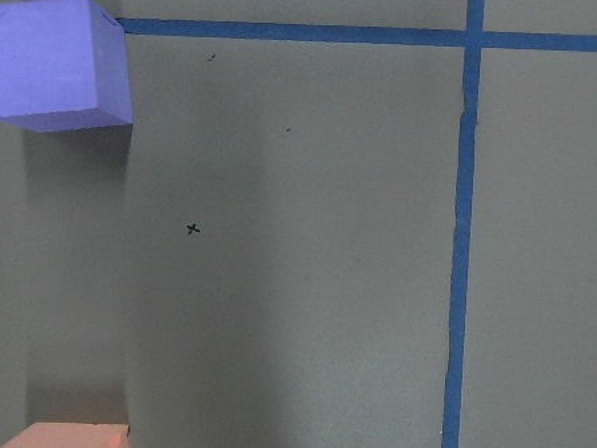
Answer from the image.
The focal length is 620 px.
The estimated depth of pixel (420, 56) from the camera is 37.4 cm.
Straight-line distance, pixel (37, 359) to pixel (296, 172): 20.0 cm.
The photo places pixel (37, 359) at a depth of 38.9 cm.
